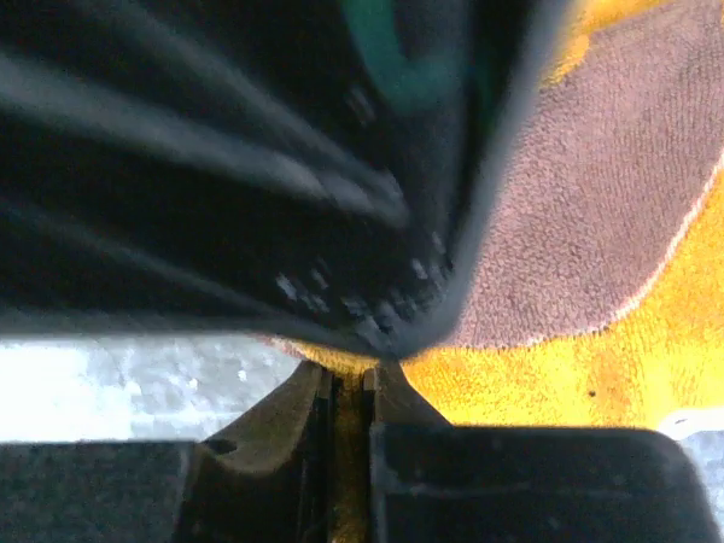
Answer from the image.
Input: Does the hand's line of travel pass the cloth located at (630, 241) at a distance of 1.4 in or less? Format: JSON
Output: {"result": false}
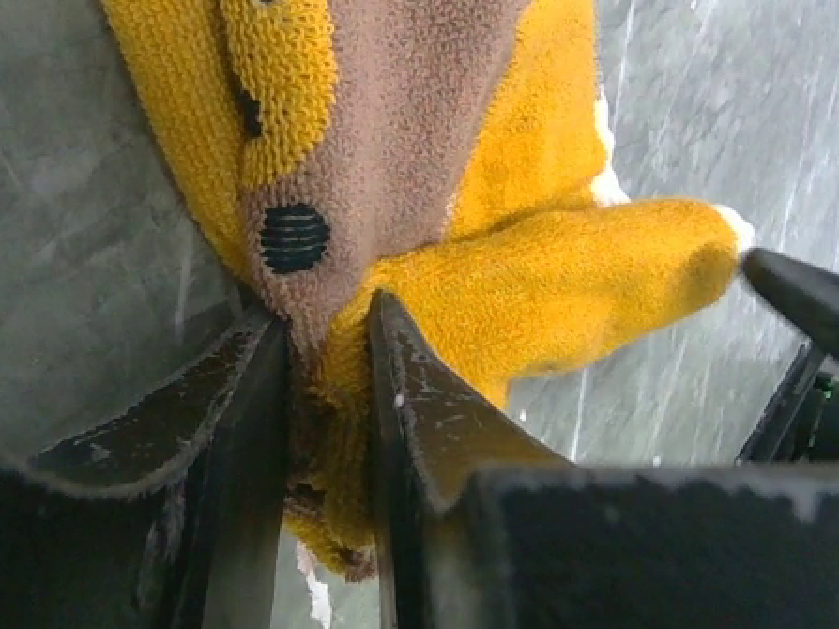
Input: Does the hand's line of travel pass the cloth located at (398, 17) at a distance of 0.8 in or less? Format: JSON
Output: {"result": false}
